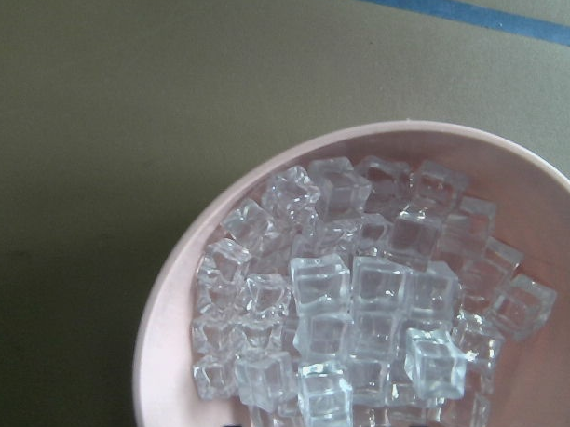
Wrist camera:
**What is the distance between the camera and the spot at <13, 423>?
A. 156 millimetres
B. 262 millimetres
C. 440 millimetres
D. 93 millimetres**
B. 262 millimetres

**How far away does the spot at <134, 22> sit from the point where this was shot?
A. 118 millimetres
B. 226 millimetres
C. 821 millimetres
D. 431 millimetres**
B. 226 millimetres

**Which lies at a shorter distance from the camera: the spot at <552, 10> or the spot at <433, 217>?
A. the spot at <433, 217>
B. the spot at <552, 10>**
A. the spot at <433, 217>

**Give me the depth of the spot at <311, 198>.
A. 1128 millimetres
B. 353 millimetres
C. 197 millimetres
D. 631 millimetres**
C. 197 millimetres

